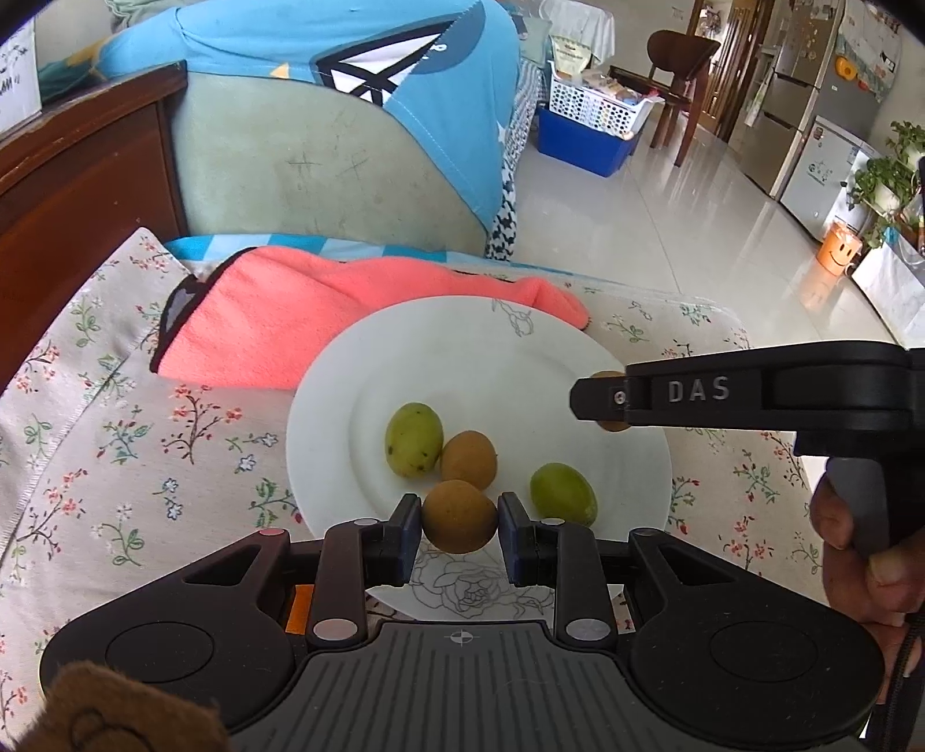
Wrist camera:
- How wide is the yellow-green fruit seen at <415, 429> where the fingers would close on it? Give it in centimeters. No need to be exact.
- 3 cm
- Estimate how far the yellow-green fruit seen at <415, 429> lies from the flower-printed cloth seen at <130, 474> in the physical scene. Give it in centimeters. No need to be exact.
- 17 cm
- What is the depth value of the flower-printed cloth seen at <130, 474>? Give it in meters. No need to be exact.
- 0.19 m
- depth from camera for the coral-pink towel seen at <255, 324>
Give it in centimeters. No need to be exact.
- 24 cm
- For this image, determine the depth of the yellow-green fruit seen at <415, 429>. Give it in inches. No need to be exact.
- 8 in
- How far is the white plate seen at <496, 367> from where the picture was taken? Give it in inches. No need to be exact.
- 10 in
